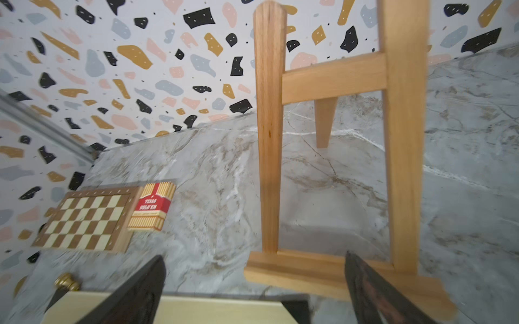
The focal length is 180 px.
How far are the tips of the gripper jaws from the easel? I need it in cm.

I estimate 13.7 cm.

